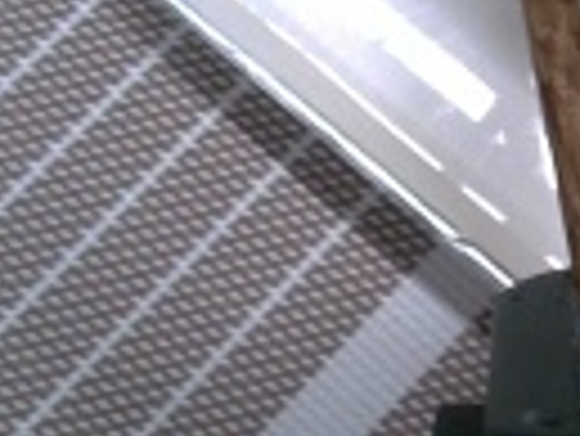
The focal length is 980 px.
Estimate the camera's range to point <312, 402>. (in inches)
approximately 6in
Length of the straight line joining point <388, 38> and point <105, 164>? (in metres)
approximately 0.05m
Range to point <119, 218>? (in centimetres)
approximately 15cm
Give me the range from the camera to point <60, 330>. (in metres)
approximately 0.15m
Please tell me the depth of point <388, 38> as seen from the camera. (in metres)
approximately 0.15m
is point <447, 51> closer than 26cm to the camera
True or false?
true
